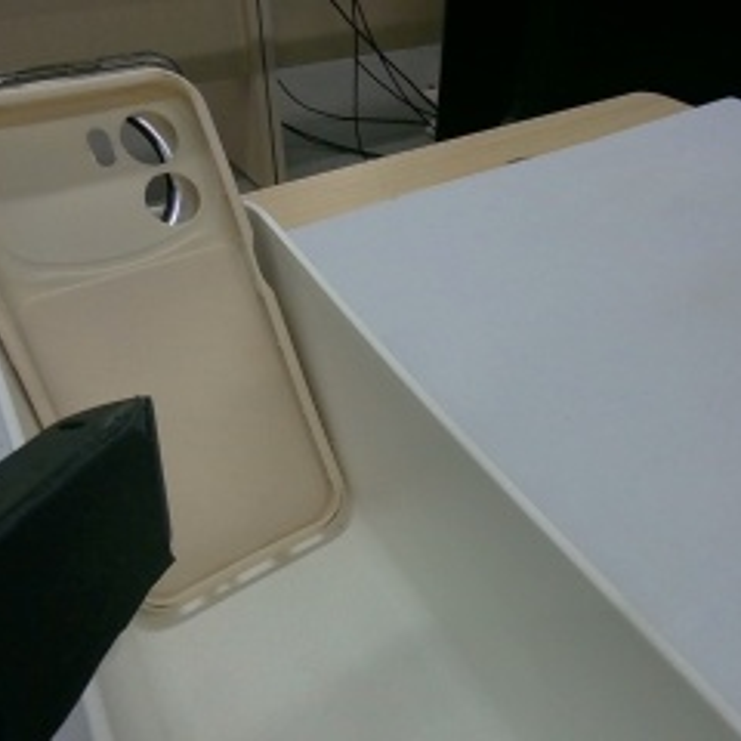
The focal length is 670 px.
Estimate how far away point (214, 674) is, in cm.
20.8
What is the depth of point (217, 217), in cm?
23.3
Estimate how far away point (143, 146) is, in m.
0.225
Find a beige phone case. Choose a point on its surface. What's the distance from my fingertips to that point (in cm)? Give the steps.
Where the fingertips would meet: pixel (498, 409), depth: about 11.2 cm
Beige phone case: pixel (146, 310), depth: about 22.2 cm
Ahead = object depth - fingertip depth = 22.2 - 11.2 = 11.0 cm
Right of the fingertips: about -10.6 cm
Down from the fingertips: about -2.6 cm
Distance = sqrt(ahead^2 + right^2 + down^2) = sqrt(11.0^2 + (-10.6)^2 + (-2.6)^2) = 15.5 cm
